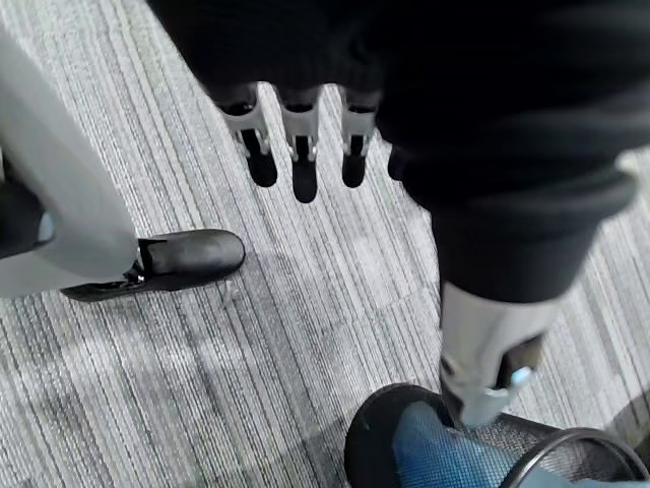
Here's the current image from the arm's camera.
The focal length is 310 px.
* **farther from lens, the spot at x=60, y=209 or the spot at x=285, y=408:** The spot at x=285, y=408
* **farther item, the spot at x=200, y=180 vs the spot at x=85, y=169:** The spot at x=200, y=180
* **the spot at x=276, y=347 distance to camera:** 0.422 m
